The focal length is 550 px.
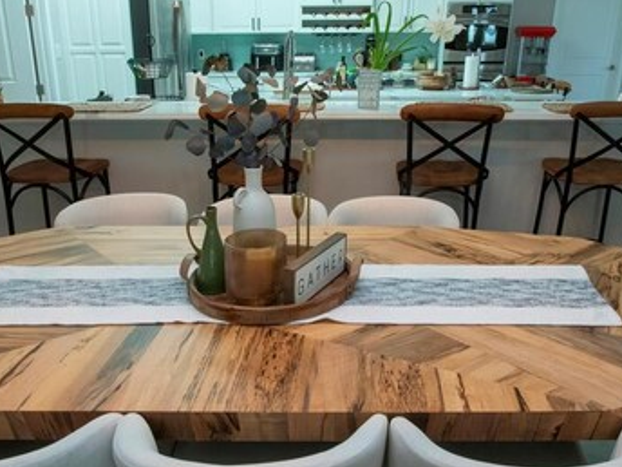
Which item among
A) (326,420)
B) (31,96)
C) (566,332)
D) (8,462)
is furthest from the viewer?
(31,96)

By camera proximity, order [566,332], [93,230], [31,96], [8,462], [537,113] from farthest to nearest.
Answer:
[31,96], [537,113], [93,230], [566,332], [8,462]

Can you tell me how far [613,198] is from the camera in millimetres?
3194

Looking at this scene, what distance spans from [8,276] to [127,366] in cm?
65

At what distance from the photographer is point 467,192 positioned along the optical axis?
288 cm

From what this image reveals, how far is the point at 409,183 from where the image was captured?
9.04 ft

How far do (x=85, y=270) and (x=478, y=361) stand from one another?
1.08 meters

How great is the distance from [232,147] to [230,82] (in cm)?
454

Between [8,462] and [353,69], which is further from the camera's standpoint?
[353,69]

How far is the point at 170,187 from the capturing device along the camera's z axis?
3.13m

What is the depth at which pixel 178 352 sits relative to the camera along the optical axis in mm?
1182

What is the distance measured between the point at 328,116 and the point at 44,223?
177 centimetres

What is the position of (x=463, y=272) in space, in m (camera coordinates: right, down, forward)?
(0.43, 0.11, 1.57)

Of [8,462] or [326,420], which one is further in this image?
[326,420]

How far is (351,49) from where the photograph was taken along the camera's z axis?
6.37m

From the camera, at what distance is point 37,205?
3159 millimetres

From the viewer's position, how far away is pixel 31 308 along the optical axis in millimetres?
1352

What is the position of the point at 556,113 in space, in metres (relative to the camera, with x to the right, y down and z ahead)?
(1.24, -0.62, 2.81)

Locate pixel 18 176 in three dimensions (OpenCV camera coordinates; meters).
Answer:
(-1.46, -0.29, 2.70)

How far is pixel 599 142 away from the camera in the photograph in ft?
9.89

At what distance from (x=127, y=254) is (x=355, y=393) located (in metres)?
0.94

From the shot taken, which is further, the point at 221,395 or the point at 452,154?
the point at 452,154

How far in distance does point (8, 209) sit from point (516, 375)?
2.67m
